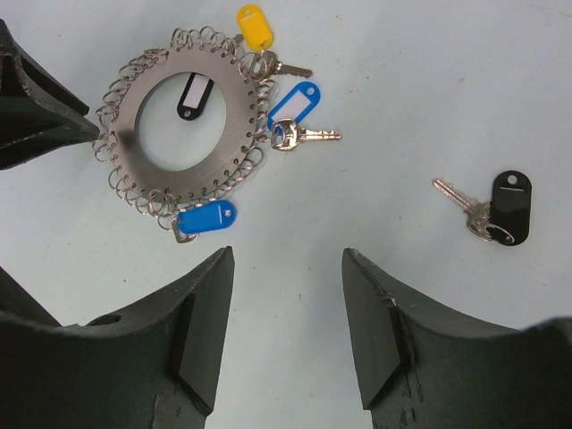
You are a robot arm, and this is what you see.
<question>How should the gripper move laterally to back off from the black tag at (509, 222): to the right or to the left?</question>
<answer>left</answer>
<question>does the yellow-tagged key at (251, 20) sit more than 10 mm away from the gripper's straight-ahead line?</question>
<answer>Yes.</answer>
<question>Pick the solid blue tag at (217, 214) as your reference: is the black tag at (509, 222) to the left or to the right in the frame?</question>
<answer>right</answer>
